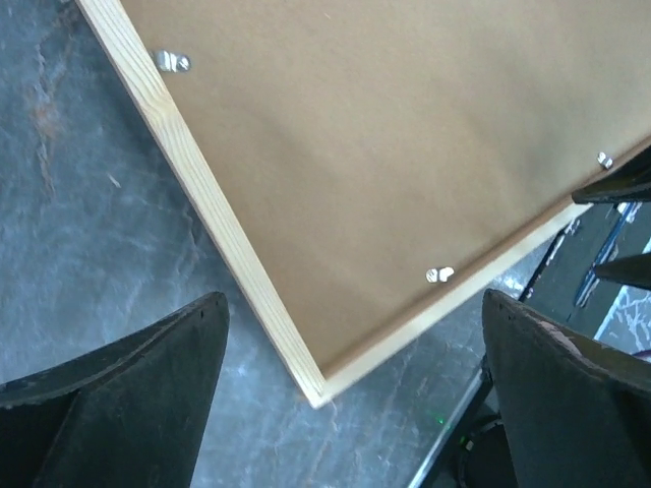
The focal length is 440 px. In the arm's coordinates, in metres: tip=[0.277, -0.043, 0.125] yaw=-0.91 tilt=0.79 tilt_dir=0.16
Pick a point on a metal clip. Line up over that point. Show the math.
Metal clip: at (173, 63)
Where the gripper would land: (267, 241)
Error right in the image ≈ -0.041 m
Error up in the image ≈ 0.090 m
Image right, in the arm's axes = (cos(yaw), sin(yaw)) = (cos(-0.91), sin(-0.91)) = (0.614, -0.790)
Image up, in the arm's axes = (-sin(yaw), cos(yaw)) = (0.790, 0.614)
Move = error right × image right + error up × image up = -0.041 × (0.614, -0.790) + 0.090 × (0.790, 0.614) = (0.046, 0.088) m
Goal = tip + move = (0.277, -0.043) + (0.046, 0.088) = (0.323, 0.045) m
Distance to move = √(0.046² + 0.088²) = 0.099 m
Lined up before the move (within 0.02 m)? 0.099 ≥ 0.02, so no
